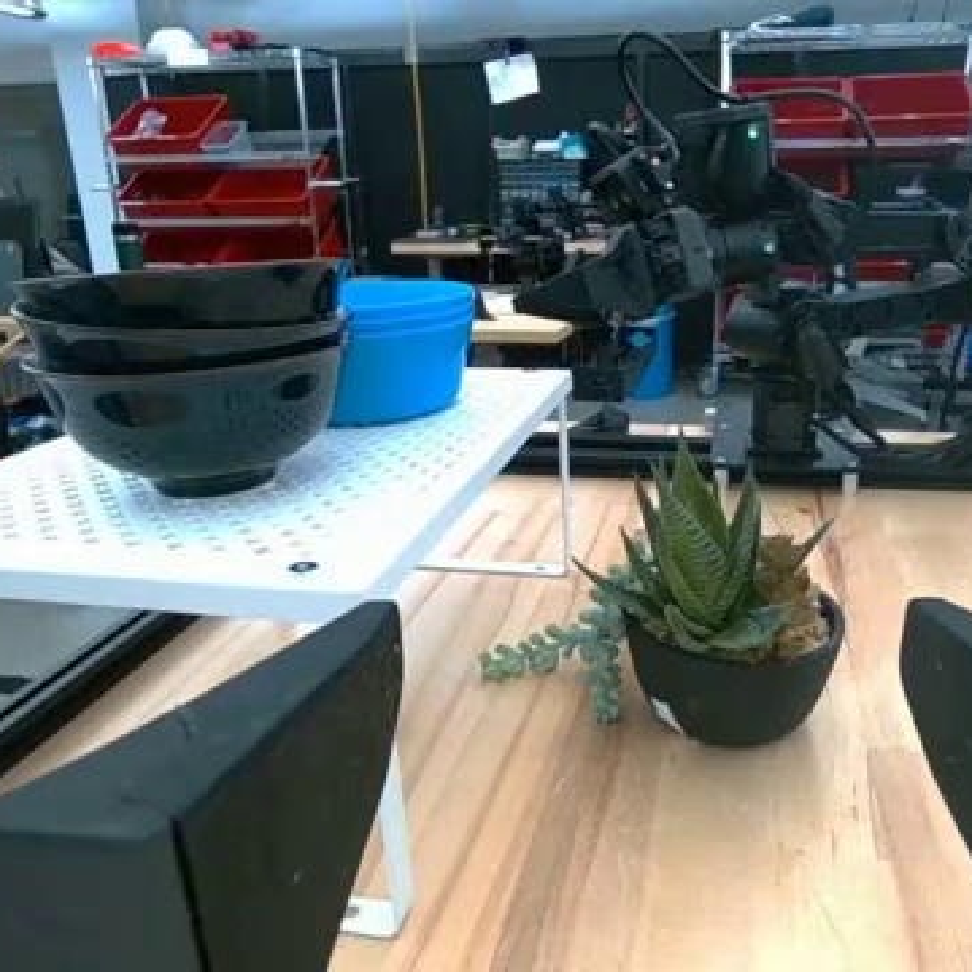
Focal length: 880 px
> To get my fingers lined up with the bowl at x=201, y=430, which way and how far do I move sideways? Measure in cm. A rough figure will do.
Left: 14 cm
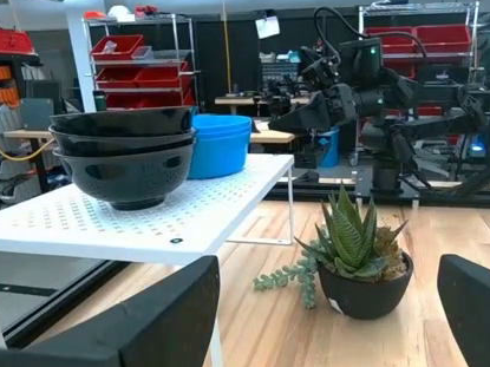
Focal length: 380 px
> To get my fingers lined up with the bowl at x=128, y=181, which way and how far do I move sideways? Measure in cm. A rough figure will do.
Left: 15 cm
